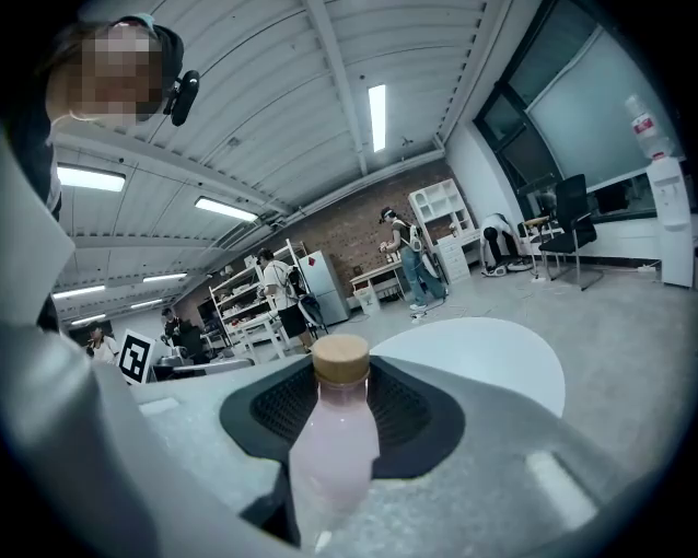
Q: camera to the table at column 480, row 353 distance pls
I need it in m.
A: 0.310 meters.
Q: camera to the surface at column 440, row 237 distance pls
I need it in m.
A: 3.224 meters.
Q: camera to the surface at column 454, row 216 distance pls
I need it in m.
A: 2.957 meters.
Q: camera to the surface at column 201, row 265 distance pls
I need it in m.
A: 4.138 meters.
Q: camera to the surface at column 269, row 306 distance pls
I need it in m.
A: 3.898 meters.
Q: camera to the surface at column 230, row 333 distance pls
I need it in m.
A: 3.994 meters.
